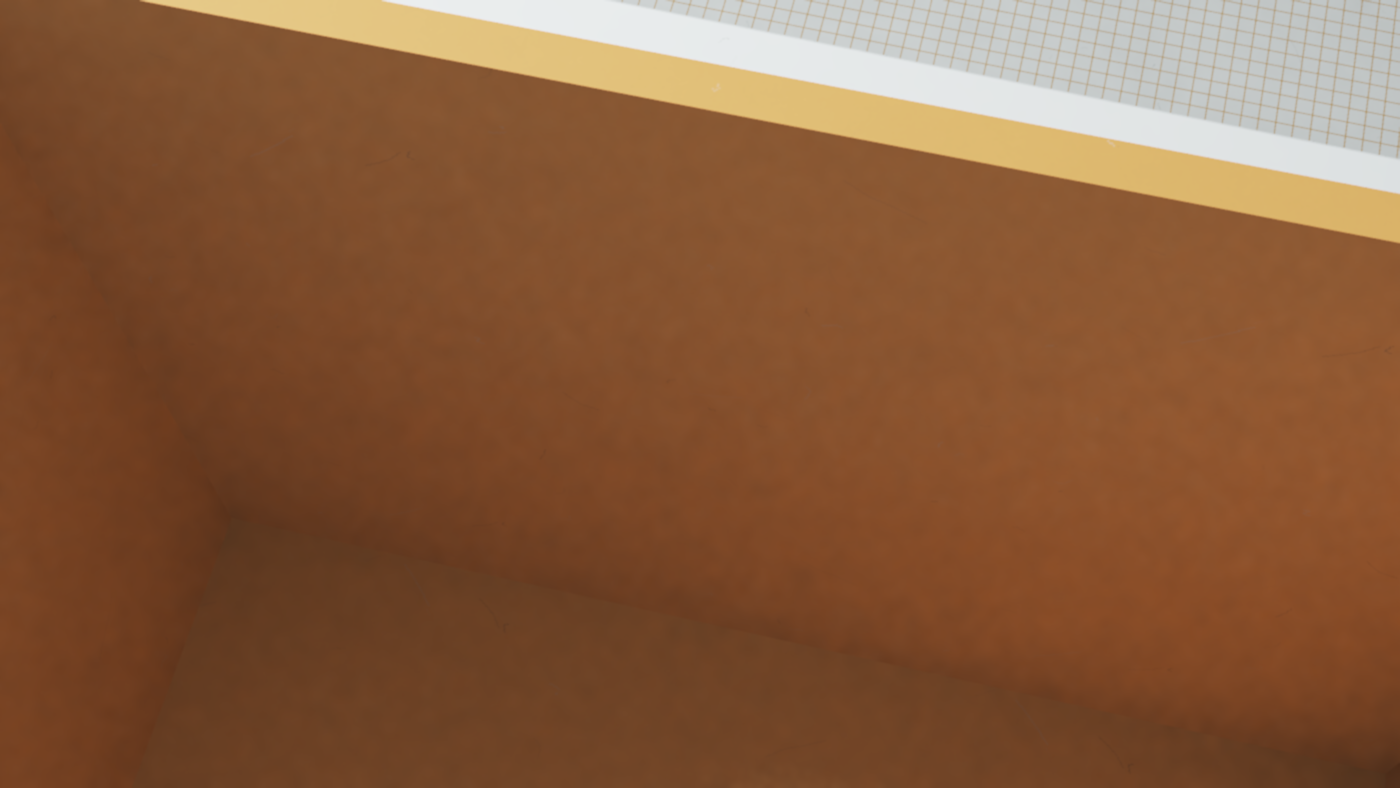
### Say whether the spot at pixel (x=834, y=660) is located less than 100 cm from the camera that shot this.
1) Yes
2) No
1) Yes

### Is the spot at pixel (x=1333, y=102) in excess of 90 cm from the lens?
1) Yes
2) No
1) Yes

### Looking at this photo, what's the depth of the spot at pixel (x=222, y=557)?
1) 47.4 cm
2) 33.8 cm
1) 47.4 cm

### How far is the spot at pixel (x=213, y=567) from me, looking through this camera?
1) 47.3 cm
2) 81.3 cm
1) 47.3 cm

